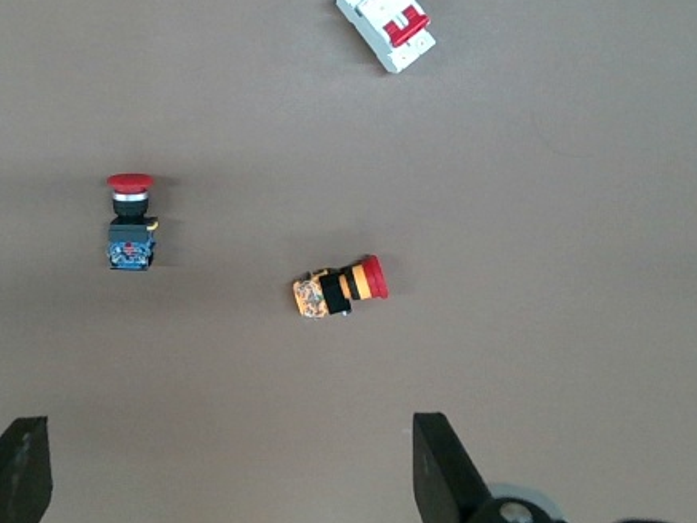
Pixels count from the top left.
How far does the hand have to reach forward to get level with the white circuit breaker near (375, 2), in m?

0.304 m

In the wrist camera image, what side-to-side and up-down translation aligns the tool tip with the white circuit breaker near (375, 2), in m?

right by 0.089 m; up by 0.169 m

